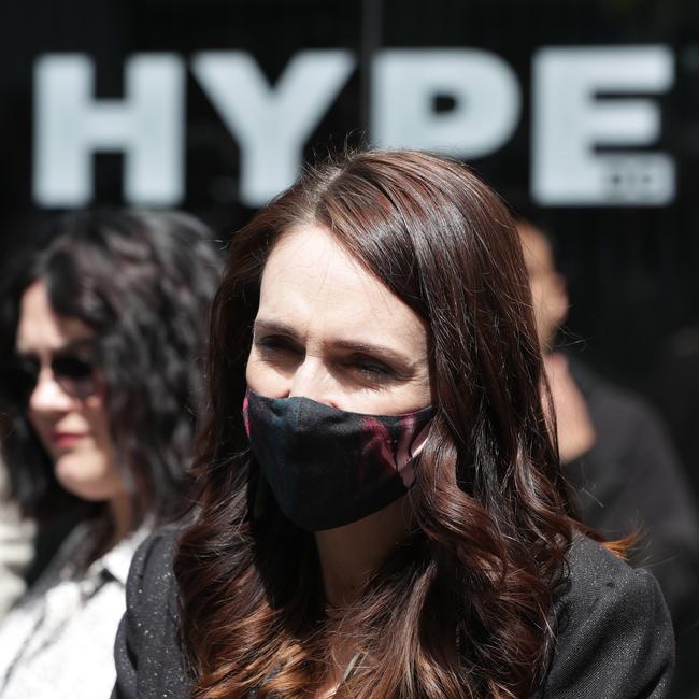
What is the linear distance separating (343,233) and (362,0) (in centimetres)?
610

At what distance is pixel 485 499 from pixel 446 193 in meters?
0.49

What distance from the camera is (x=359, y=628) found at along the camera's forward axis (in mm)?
3590

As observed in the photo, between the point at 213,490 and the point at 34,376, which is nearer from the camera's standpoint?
the point at 213,490

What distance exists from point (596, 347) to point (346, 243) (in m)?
5.80

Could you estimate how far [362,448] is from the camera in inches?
135

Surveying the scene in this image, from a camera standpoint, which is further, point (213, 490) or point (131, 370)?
point (131, 370)

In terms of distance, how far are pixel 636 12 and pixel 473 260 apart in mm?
5849

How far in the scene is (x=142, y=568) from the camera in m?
4.12

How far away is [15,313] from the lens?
5699mm

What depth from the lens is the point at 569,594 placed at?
3.50m

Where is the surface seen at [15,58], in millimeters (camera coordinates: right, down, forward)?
(-1501, -1308, 9953)

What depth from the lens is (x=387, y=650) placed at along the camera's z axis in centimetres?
349

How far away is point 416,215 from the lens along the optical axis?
3441mm

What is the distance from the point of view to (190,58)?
31.5 feet

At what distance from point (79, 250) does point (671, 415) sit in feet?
13.6

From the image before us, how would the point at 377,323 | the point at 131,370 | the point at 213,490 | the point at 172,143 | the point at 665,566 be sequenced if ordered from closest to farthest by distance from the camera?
the point at 377,323 < the point at 213,490 < the point at 131,370 < the point at 665,566 < the point at 172,143

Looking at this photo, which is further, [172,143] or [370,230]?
[172,143]

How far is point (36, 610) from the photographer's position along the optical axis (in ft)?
16.6

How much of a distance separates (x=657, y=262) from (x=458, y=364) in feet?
19.4

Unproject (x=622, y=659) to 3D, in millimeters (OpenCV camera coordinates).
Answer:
(425, 484, 3455)

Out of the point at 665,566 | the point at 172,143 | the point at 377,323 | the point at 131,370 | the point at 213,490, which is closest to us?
the point at 377,323

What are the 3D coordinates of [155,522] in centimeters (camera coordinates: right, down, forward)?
(-45, 40, 511)
